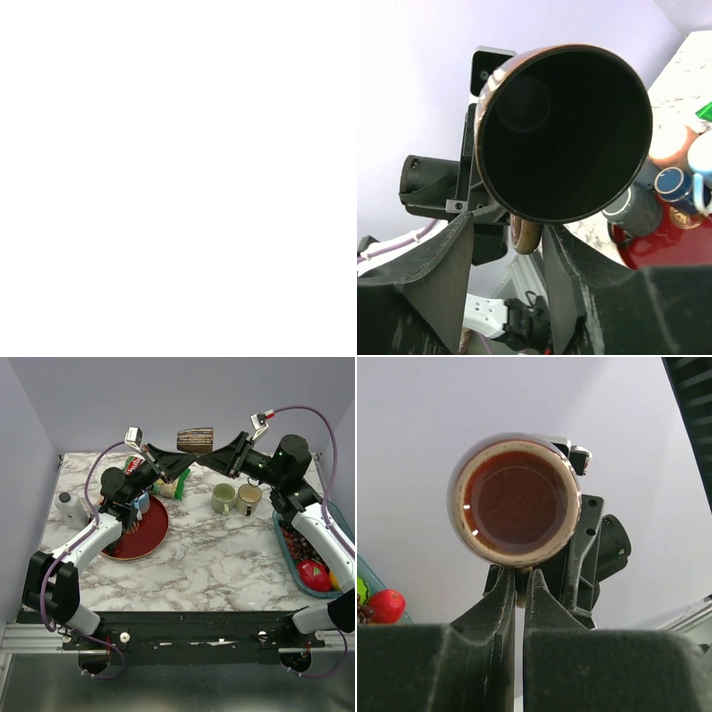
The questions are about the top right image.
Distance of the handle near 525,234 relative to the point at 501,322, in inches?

About 20 in apart.

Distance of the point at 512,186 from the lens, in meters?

Its depth is about 0.13 m.

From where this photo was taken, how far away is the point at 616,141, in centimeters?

It's 13 cm away.

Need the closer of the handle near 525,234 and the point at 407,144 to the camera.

Should be the handle near 525,234.

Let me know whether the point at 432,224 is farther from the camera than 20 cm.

yes

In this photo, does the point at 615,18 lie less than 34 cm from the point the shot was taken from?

no

